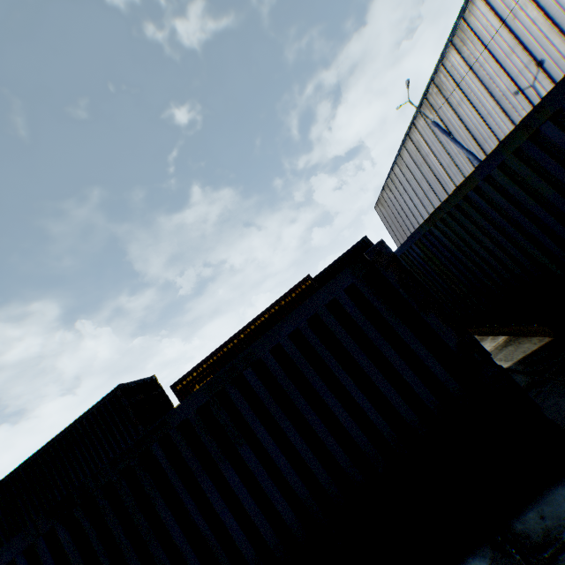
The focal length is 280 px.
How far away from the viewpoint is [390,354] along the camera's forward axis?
333 centimetres

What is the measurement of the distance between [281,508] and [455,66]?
25491 mm

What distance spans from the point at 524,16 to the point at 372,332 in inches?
796

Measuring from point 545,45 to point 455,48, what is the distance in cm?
590

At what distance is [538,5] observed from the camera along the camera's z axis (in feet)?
43.1

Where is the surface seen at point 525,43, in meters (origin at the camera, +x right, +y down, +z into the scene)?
(12.32, -12.09, 14.30)

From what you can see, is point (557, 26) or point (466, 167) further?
point (466, 167)

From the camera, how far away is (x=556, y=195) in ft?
10.9

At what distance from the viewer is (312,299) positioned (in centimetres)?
354

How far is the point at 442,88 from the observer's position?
67.1ft

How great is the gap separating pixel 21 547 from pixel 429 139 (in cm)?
3034

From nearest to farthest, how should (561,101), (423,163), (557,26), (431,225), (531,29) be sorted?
1. (561,101)
2. (431,225)
3. (557,26)
4. (531,29)
5. (423,163)

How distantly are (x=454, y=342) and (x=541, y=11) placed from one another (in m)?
19.3

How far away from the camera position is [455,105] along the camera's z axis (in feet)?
65.9

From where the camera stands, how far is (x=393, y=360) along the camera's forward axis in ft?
10.9

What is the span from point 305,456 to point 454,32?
25.9 metres

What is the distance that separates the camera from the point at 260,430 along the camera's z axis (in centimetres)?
336

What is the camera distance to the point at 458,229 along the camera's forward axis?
520 cm

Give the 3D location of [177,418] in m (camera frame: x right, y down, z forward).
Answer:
(-1.30, 1.67, 3.49)

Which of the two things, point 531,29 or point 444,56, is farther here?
point 444,56

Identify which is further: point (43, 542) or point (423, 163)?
point (423, 163)

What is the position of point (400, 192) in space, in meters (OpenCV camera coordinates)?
(13.75, -10.56, 32.97)

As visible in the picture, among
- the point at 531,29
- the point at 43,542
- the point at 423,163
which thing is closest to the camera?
the point at 43,542
